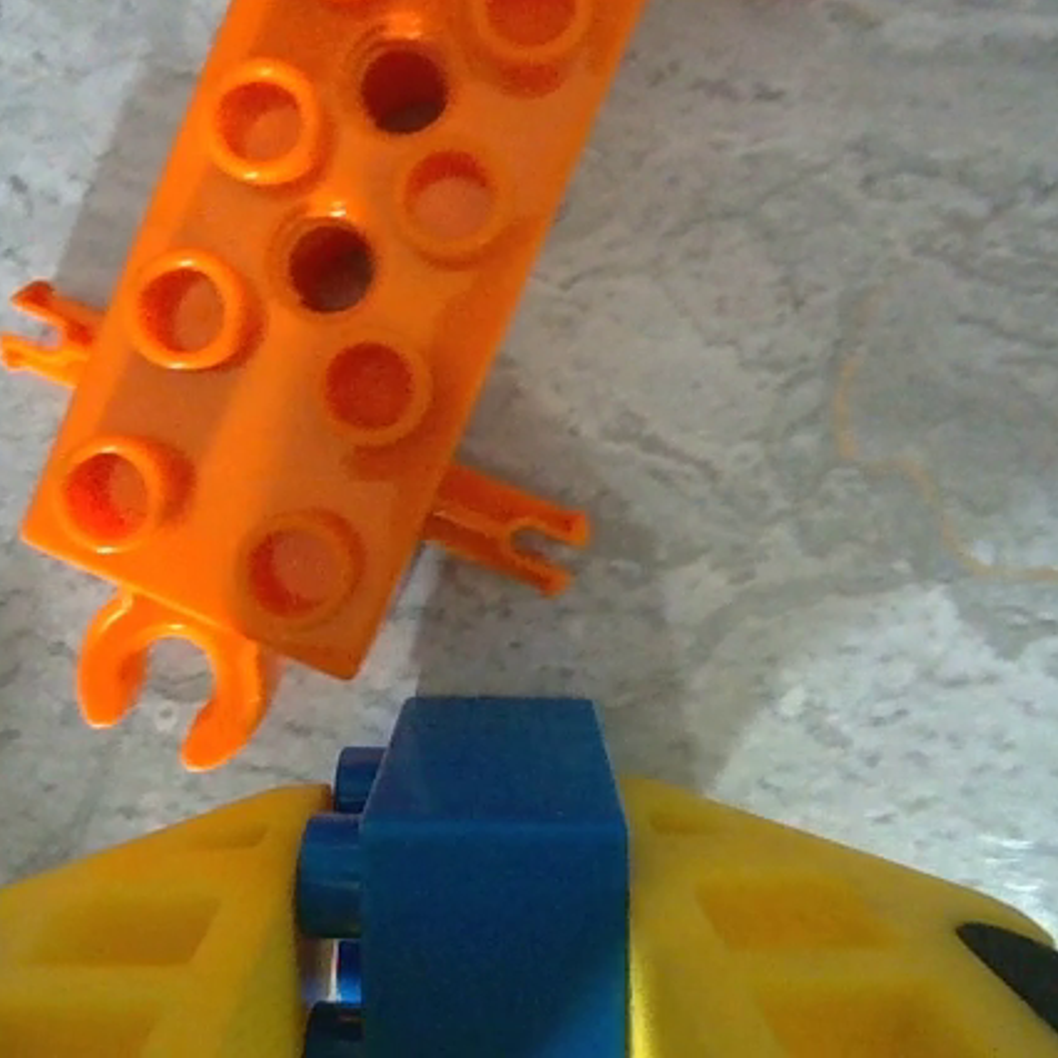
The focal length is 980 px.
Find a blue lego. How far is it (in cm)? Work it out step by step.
Location: (476, 872)
Edge pixels: (299, 877), (628, 877)
Span in the image = 628 − 299 = 329 px
Actual span ≈ 2.5 cm
Distance from the camera = focal length × actual span ÷ span in the image = 980 × 2.5 ÷ 329 = 7.4 cm
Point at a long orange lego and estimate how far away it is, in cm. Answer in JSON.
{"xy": [277, 379], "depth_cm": 8.0}
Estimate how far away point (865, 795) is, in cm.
9.8
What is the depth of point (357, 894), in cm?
7.3
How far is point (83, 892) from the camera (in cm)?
7.0
